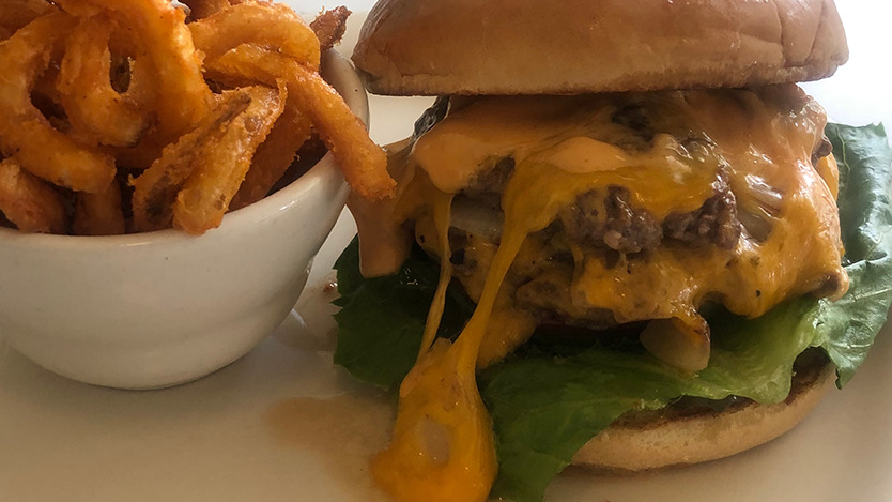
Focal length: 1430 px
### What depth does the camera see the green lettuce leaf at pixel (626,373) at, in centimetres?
32.6 centimetres

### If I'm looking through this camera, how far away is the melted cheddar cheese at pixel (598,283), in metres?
0.324 metres

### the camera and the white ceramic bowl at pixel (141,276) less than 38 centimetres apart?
yes

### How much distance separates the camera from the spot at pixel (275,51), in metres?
0.306 metres

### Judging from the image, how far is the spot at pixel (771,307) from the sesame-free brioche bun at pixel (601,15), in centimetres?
7.9 centimetres

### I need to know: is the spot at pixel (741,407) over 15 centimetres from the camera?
yes

